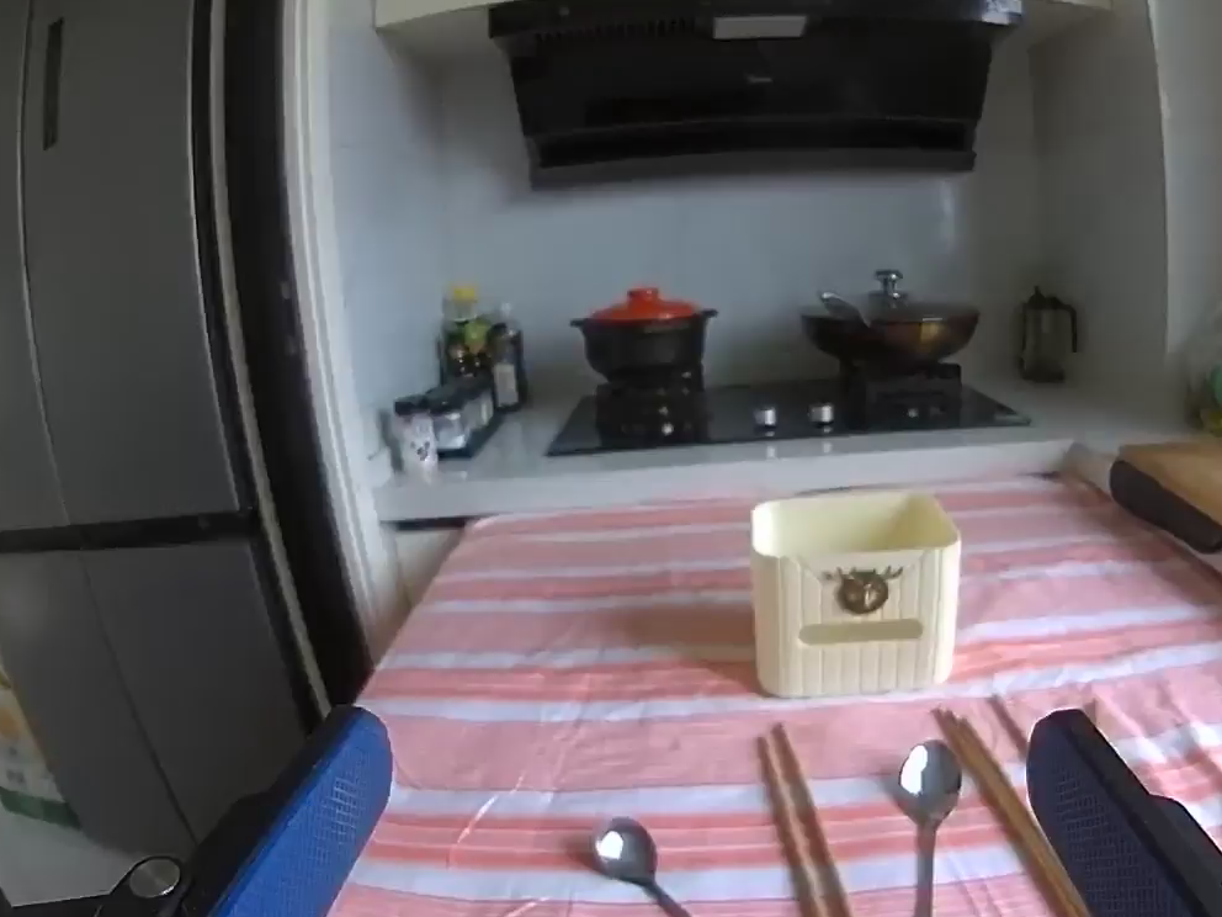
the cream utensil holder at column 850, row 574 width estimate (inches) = 6.1
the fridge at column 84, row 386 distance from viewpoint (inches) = 34.6
